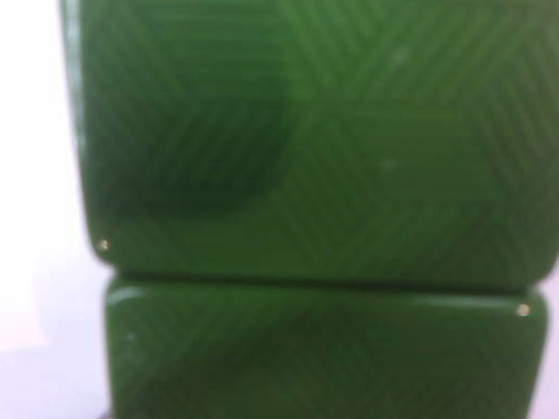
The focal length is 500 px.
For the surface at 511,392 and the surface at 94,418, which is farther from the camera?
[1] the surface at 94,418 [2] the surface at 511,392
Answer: 1
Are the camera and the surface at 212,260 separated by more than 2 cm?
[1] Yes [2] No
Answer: 1
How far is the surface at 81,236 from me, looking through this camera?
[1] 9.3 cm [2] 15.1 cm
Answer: 1
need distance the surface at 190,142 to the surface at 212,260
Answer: 1.1 cm
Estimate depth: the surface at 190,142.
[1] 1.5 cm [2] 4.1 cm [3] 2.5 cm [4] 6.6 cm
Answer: 2
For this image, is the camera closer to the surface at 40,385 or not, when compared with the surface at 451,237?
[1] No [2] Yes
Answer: 1
